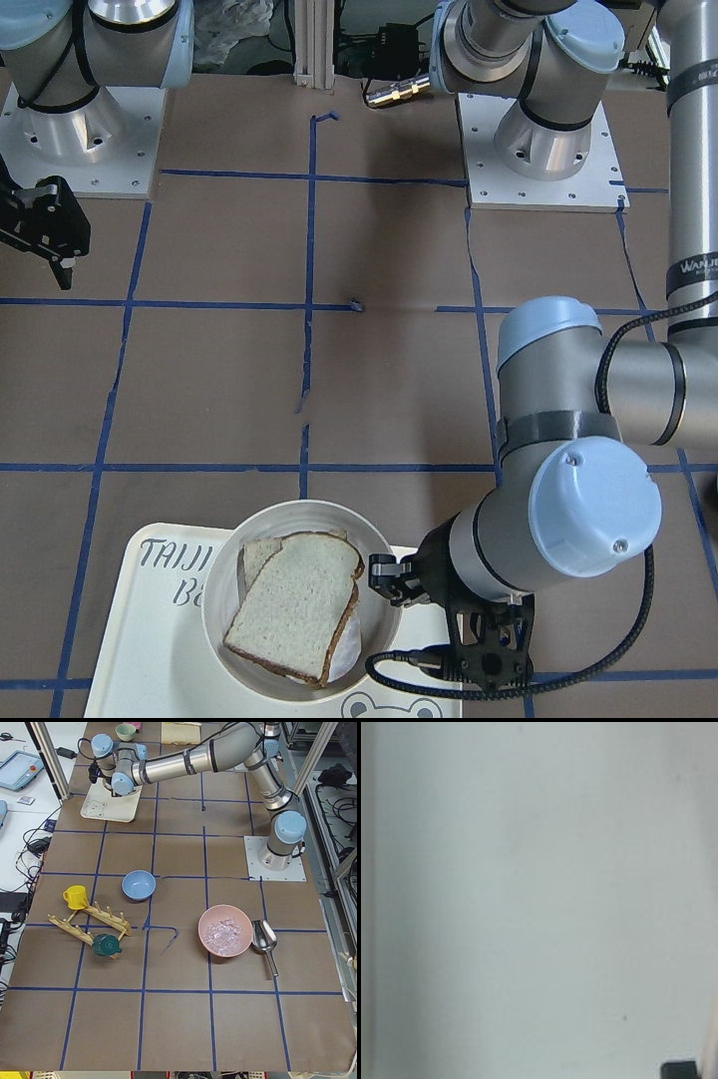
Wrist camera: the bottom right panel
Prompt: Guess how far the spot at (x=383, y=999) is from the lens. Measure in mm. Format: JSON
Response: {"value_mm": 240}

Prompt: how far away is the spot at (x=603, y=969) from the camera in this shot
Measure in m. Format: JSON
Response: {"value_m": 0.249}

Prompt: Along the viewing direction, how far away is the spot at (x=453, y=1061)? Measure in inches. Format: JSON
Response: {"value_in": 9.8}

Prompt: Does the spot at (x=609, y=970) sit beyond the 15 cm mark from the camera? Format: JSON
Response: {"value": true}

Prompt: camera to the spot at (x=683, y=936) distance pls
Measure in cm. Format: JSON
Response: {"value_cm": 25.0}

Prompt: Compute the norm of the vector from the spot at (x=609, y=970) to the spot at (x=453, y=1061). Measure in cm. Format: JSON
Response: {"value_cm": 5.7}

